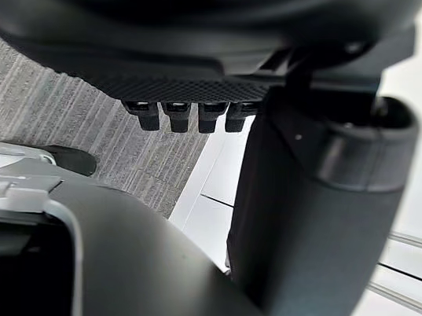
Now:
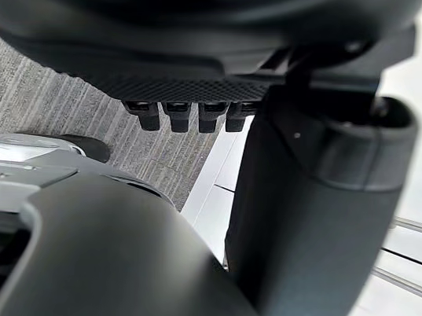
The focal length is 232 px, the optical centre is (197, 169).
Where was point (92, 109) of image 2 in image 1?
[79, 119]
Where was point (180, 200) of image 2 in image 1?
[166, 209]
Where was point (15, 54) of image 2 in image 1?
[3, 64]
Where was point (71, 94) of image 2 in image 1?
[59, 104]
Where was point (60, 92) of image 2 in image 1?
[48, 102]
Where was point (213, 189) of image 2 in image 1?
[199, 199]
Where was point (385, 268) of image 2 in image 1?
hidden
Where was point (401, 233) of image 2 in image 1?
hidden
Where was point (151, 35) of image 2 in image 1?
on the gripper
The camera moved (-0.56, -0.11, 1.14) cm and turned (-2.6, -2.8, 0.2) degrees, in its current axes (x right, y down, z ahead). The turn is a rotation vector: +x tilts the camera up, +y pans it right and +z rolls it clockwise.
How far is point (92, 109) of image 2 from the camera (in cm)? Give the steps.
In image 1: (79, 119)
Lens distortion: small
Corrected for the turn = (79, 119) rotated by (2.6, 2.8, -0.2) degrees = (92, 110)
Disparity in y = 110 - 109 = 1 px, too small to triangulate
Estimated depth: about 53.2 cm
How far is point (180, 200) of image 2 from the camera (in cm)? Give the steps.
In image 1: (166, 209)
Lens distortion: small
Corrected for the turn = (166, 209) rotated by (2.6, 2.8, -0.2) degrees = (178, 198)
Disparity in x = 178 - 180 = -2 px, too small to triangulate
Estimated depth: about 66.3 cm
